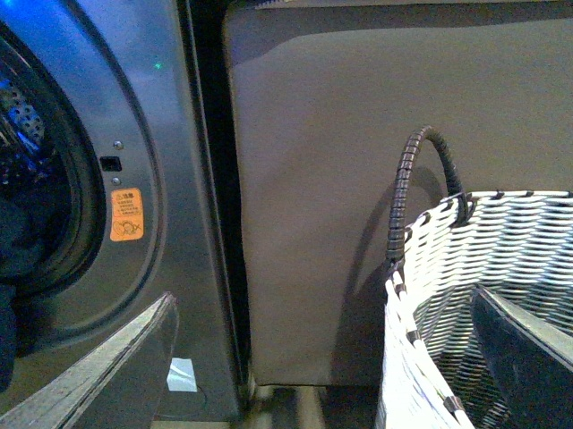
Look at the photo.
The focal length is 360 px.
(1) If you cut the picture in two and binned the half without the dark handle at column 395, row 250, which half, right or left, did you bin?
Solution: left
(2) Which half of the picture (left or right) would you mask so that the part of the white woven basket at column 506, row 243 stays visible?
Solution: left
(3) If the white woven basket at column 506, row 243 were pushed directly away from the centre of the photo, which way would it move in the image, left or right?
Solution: right
